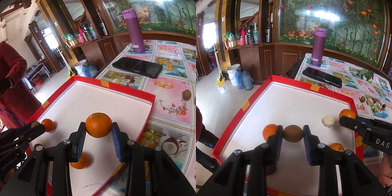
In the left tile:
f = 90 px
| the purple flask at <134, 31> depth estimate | 0.297 m |
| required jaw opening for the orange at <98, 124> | 0.034 m |
